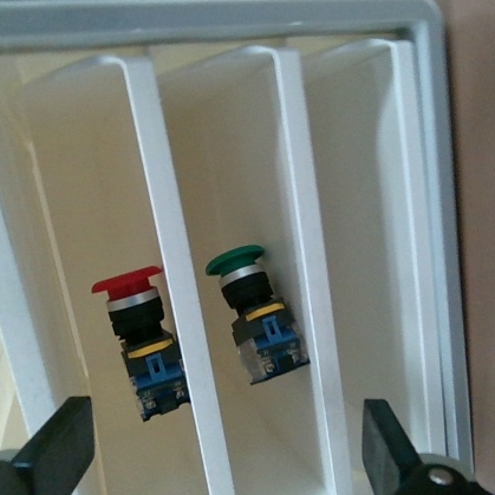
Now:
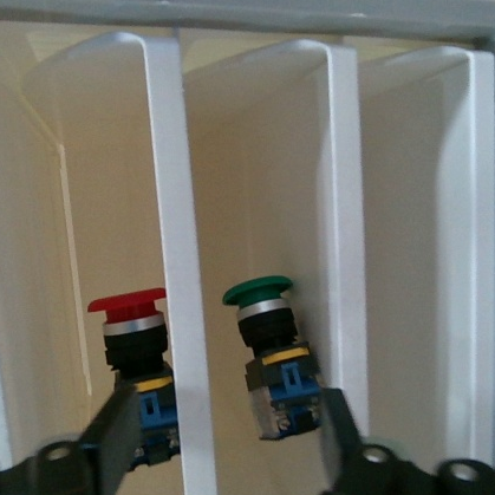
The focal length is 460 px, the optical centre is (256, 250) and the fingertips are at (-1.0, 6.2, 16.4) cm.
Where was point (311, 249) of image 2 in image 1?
[276, 219]
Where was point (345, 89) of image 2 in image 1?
[292, 86]
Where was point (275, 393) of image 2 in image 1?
[260, 343]
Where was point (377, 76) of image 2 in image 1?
[319, 64]
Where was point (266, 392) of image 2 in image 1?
[252, 343]
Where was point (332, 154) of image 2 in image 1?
[286, 140]
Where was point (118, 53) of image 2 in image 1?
[100, 73]
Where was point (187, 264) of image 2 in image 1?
[178, 243]
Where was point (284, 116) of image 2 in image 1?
[242, 106]
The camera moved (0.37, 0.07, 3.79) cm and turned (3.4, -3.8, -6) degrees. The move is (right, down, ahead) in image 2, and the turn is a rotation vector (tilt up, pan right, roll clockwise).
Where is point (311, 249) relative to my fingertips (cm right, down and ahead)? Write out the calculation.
In image 1: (276, 219)
Lens distortion: small
Corrected for the turn = (276, 219) rotated by (-3.4, 3.8, 6) degrees = (308, 250)
Shift in x = 308 - 311 = -3 px, too small to triangulate
Depth by eye ≈ 21.0 cm
Right of the camera = (x - centre x) * depth / focal length = (311 - 256) * 21.0 / 460 = 2.5 cm
Down from the camera = (y - centre y) * depth / focal length = (249 - 250) * 21.0 / 460 = 0.0 cm
Offset = (right, down, depth) - fingertips = (2.5, 0.0, 21.0) - (-1.0, 6.2, 16.4) = (3.5, -6.2, 4.6) cm
Would closing now pinch that exact spot? no
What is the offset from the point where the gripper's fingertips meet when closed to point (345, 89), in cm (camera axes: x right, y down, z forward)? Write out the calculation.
In image 1: (292, 86)
Lens distortion: small
Corrected for the turn = (292, 86) rotated by (-3.4, 3.8, 6) degrees = (337, 121)
Shift in y = 121 - 89 = 32 px
Pixels from centre = 121 - 250 = -129 px
Depth = (focal length * move down - pixels from centre * move ahead) / shift = (460 * 0.07 - (-129) * 3.79) / 32 = (32.2 - (-488.91)) / 32 = 521.11 / 32 = 16.3 cm
Right of the camera = (x - centre x) * depth / focal length = (345 - 256) * 16.3 / 460 = 3.2 cm
Down from the camera = (y - centre y) * depth / focal length = (89 - 250) * 16.3 / 460 = -5.7 cm
Offset = (right, down, depth) - fingertips = (3.2, -5.7, 16.3) - (-1.0, 6.2, 16.4) = (4.2, -11.9, -0.1) cm
Would closing now pinch that exact spot? no
